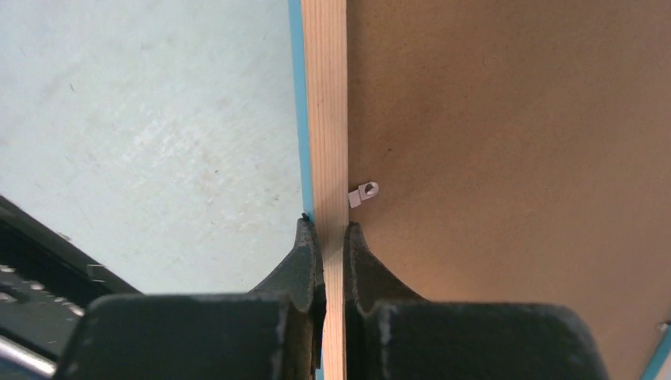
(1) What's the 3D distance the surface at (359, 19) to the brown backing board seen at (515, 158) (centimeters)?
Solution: About 11.1 cm.
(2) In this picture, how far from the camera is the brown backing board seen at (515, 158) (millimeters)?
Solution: Looks like 182 mm.
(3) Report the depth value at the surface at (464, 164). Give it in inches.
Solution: Around 6.8 in.
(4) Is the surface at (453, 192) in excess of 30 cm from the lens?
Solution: no
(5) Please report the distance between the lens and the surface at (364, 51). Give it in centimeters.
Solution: 13.9 cm or so.
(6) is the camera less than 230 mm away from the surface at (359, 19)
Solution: yes
